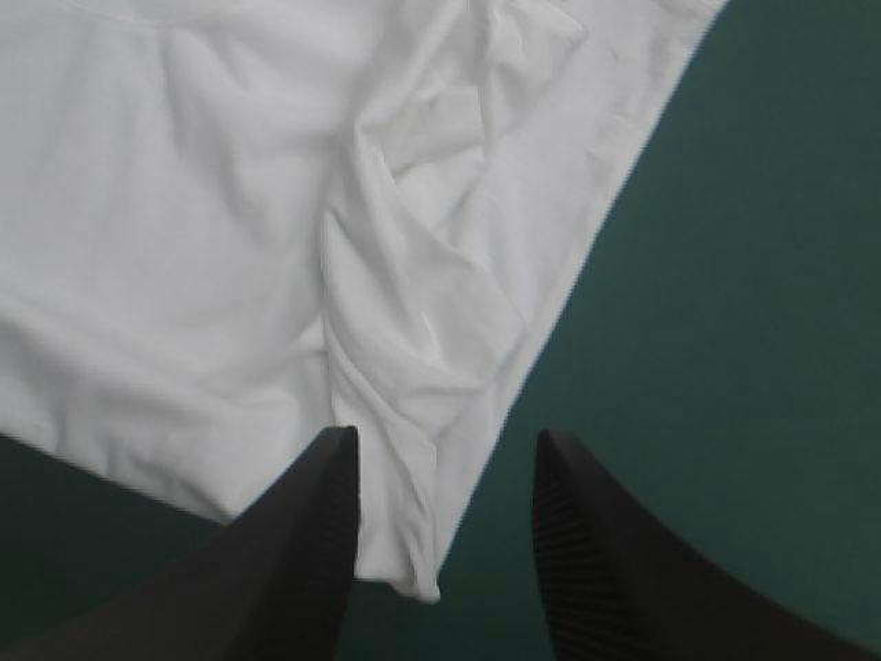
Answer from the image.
Is the T-shirt near <208, 207> leftward or rightward of the gripper? Return JSON.
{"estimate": "left"}
What's the image-vertical offset of the T-shirt near <208, 207> from the gripper's line in the wrist camera, in centimeters? Return JSON. Count down as positive.
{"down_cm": -0.6}
10 cm forward along the gripper axis — would that still leave it short of the T-shirt near <208, 207>? Return JSON.
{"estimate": true}
